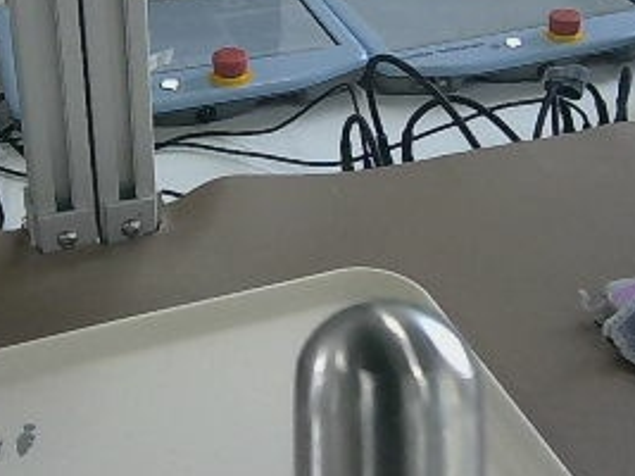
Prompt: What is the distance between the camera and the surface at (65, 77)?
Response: 51.8 cm

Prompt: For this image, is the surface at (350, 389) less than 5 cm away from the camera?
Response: No

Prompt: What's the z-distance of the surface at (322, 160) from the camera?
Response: 83.2 cm

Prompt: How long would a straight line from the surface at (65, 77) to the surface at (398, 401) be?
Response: 43.7 cm

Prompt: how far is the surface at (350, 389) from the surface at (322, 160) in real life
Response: 72.5 cm

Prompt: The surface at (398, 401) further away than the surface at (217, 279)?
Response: No

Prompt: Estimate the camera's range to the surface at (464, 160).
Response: 65.8 cm

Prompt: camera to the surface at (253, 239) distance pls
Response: 58.6 cm

